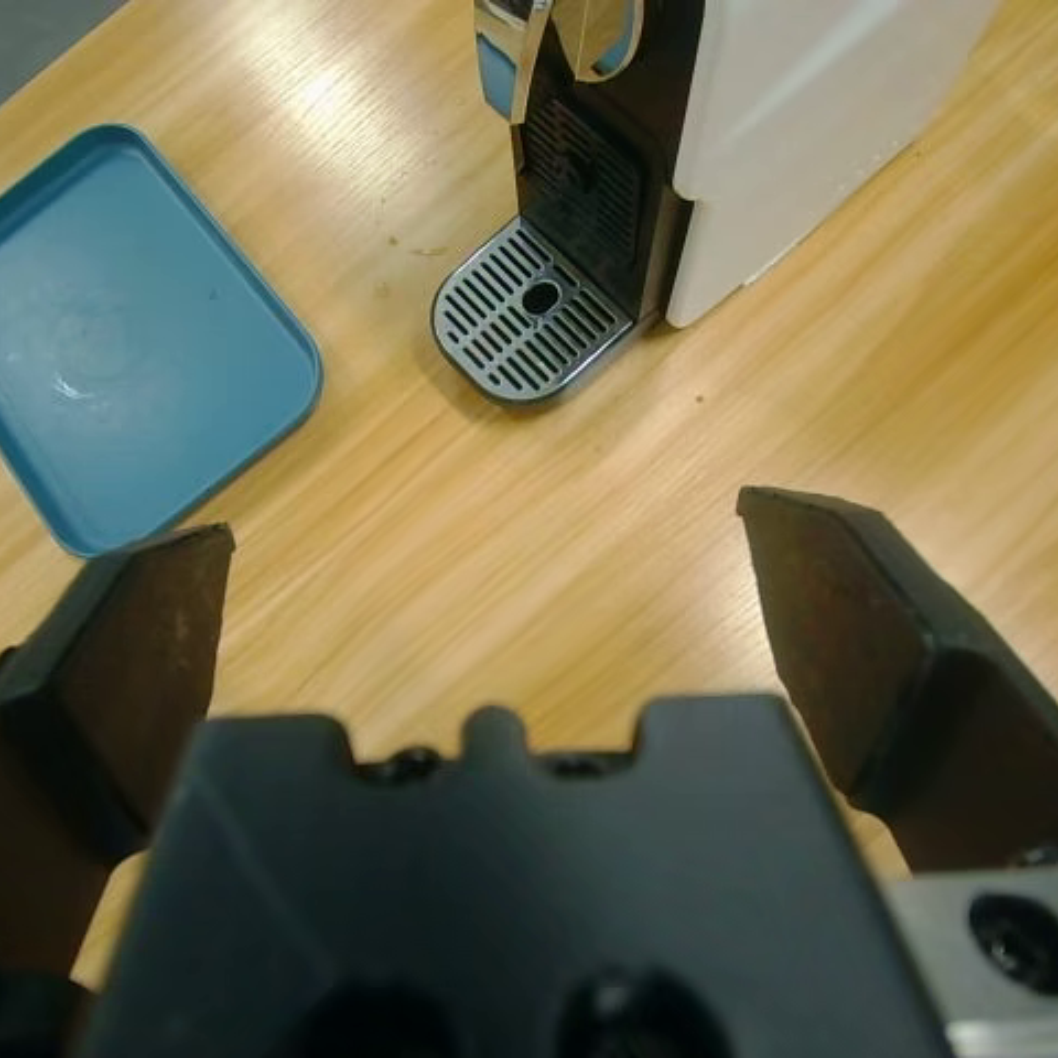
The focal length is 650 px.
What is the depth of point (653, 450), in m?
0.324
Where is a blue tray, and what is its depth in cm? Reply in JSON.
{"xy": [124, 353], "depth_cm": 36.5}
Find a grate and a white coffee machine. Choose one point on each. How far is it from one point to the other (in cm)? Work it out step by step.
Grate: at (525, 320), depth ≈ 31.7 cm
White coffee machine: at (691, 133), depth ≈ 20.0 cm
Difference across the image ≈ 4.6 cm
Depth difference = 31.7 - 20.0 = 11.7 cm
Total distance = sqrt(difference across the image^2 + depth difference^2) = sqrt(4.6^2 + 11.7^2) = 12.6 cm
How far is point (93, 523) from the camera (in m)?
0.351
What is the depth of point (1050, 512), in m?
0.297
